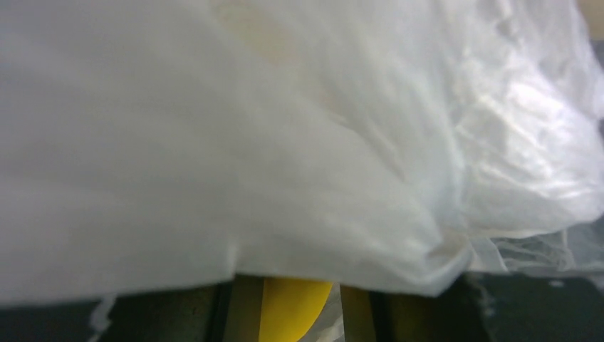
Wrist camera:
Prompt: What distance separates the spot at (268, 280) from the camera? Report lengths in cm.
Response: about 11.7cm

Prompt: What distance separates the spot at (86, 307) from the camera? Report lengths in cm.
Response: about 3.1cm

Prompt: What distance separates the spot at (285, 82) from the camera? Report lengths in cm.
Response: about 15.0cm

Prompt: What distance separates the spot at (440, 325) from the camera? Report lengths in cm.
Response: about 4.2cm

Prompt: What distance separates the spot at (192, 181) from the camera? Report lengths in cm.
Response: about 13.0cm

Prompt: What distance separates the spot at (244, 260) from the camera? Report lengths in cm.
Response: about 8.8cm

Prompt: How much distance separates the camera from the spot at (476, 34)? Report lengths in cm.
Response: about 21.2cm

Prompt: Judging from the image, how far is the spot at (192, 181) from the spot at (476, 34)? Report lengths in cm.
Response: about 21.0cm

